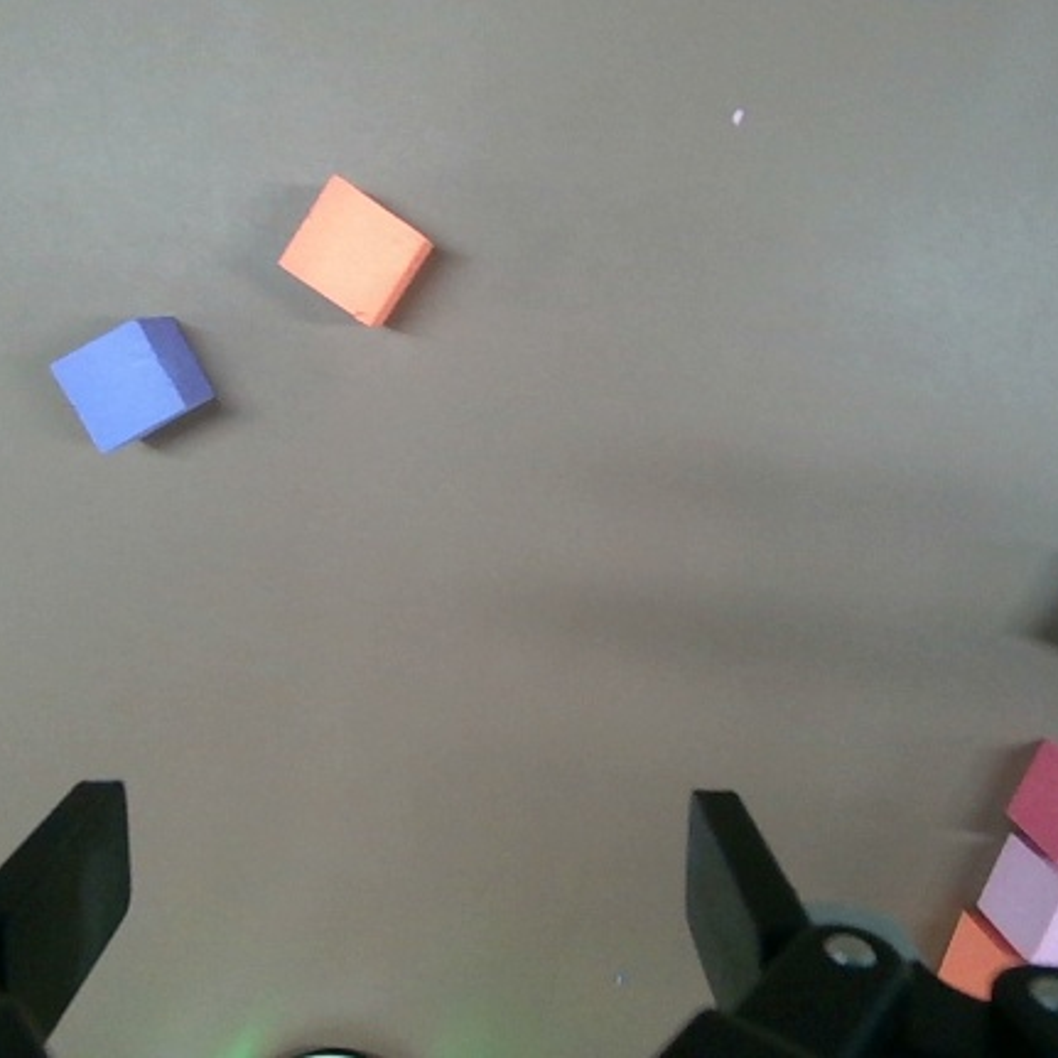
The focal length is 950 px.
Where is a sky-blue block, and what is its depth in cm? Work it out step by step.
Location: (136, 376)
Edge pixels: (76, 411), (190, 349)
Size in pixels = sqrt((190 - 76)^2 + (411 - 349)^2) = 130 px
Physical size ≈ 7.7 cm
Depth = focal length * physical size / size in pixels = 950 * 7.7 / 130 = 56.3 cm
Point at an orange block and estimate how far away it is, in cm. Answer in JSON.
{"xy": [978, 958], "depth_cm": 63.8}
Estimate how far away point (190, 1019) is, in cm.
69.3
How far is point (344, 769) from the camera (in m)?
0.654
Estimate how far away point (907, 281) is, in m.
0.588
